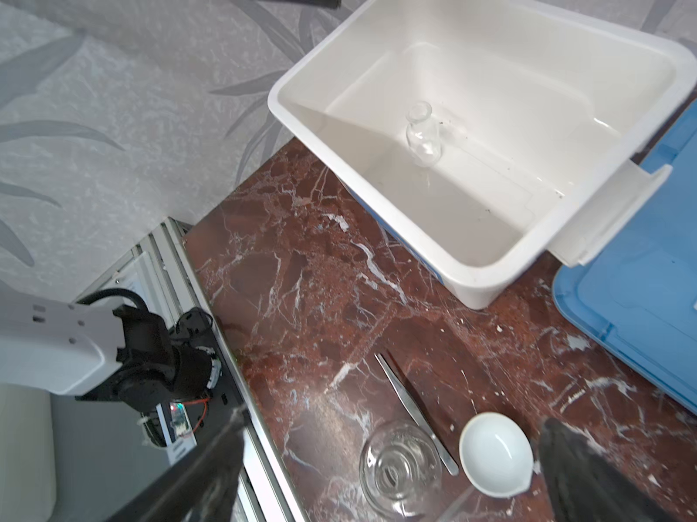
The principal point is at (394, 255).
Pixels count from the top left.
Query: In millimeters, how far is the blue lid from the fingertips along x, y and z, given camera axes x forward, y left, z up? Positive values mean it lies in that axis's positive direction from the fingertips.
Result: 202, -312, 19
